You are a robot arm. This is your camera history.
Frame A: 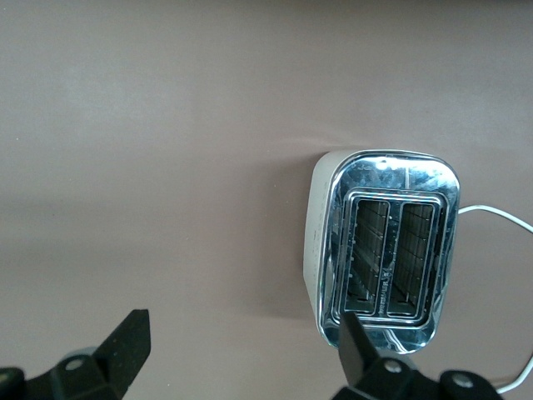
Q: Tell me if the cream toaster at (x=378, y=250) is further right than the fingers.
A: yes
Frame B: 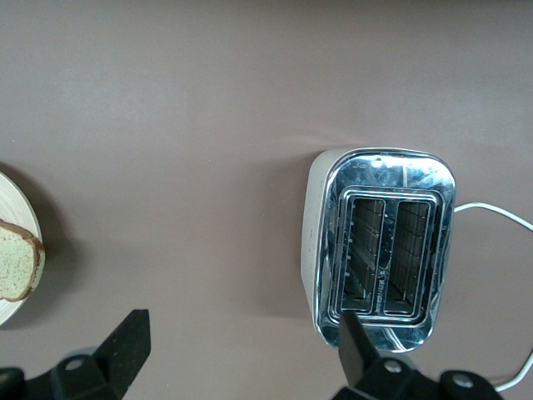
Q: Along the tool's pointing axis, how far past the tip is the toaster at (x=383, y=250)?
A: 8.2 inches
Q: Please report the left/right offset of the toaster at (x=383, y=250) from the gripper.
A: right 5.8 inches
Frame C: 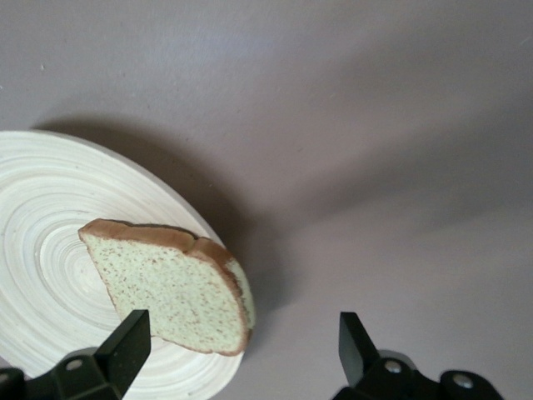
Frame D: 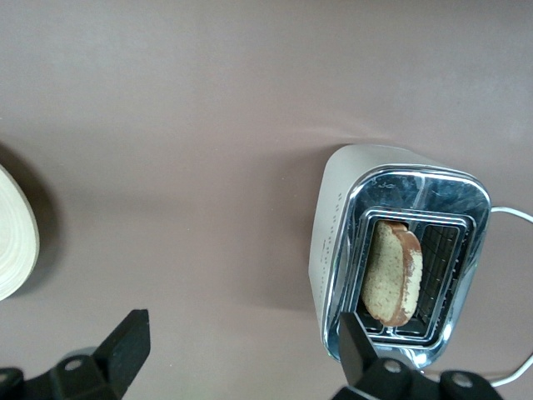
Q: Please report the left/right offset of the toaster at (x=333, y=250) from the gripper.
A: right 3.2 inches
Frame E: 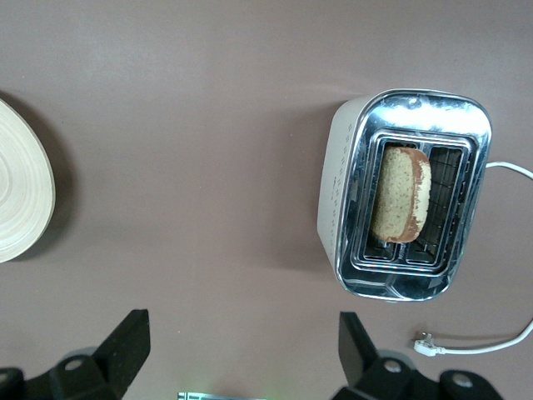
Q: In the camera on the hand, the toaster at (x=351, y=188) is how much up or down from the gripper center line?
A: up 2.0 inches
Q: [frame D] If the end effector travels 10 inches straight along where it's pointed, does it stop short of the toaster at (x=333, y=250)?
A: no
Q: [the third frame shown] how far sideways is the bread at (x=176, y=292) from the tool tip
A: left 2.3 inches
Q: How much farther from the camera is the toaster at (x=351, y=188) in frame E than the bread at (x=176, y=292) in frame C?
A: 4.6 inches
